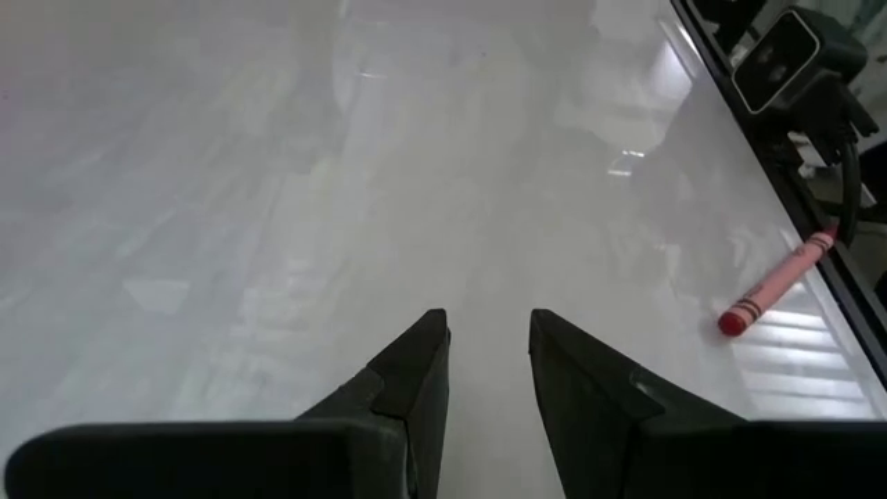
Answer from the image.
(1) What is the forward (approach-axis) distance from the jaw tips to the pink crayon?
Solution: ~5.3 centimeters
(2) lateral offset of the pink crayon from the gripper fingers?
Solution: Right by 10.2 centimeters
